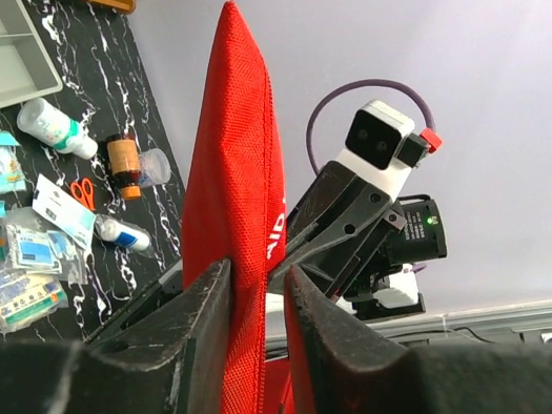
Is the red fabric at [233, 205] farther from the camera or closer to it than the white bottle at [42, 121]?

Closer.

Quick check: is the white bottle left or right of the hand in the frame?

Left.

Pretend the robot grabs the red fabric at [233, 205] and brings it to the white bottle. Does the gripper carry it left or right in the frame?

Left.

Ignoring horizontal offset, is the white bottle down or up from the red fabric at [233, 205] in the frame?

Up.

